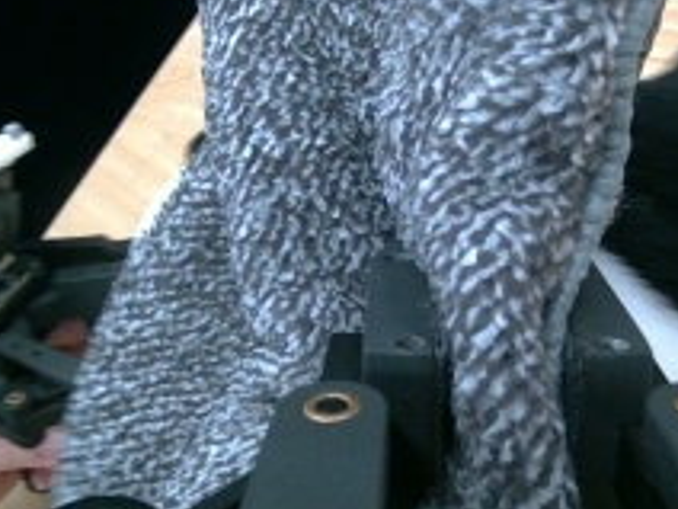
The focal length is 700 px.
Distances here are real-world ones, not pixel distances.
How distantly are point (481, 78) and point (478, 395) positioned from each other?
3.6 centimetres

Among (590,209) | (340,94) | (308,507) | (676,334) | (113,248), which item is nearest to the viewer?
(308,507)

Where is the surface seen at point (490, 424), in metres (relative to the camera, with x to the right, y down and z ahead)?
(0.016, 0.018, 0.073)

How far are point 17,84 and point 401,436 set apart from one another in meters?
0.692

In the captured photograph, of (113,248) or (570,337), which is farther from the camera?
(113,248)

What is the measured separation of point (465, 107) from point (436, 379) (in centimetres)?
3.1

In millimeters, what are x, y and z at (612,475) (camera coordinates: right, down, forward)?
(31, 25, 76)

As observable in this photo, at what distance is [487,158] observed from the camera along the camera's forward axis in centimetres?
7.8

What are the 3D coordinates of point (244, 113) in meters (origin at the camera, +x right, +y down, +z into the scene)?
(-0.014, -0.022, 0.111)

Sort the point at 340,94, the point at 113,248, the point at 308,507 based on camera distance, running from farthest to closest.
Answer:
1. the point at 113,248
2. the point at 340,94
3. the point at 308,507

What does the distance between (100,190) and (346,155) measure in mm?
468

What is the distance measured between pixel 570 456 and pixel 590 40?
0.155 feet

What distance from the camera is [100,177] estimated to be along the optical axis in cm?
54.7

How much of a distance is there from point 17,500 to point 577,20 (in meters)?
0.434

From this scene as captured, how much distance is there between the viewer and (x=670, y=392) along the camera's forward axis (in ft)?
0.234

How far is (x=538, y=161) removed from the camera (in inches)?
3.04

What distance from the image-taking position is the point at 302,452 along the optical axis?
6.6 centimetres

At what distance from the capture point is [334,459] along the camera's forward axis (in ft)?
0.212

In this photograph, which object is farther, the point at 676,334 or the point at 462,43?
the point at 676,334

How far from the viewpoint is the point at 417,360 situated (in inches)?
2.95

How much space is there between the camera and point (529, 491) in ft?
0.234

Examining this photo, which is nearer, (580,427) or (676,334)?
(580,427)

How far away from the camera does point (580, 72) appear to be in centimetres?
7.6
